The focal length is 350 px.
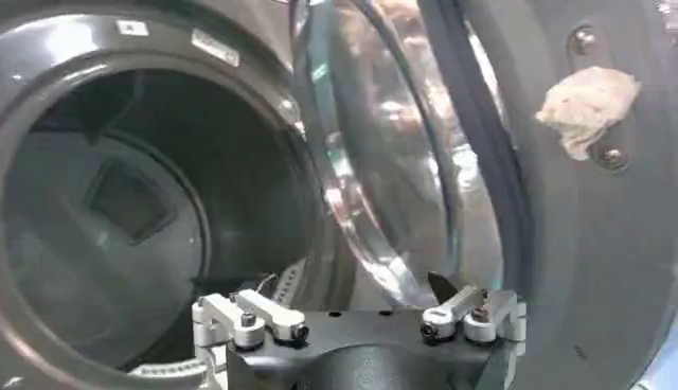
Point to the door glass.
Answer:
(392, 180)

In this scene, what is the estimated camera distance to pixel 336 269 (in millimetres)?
593
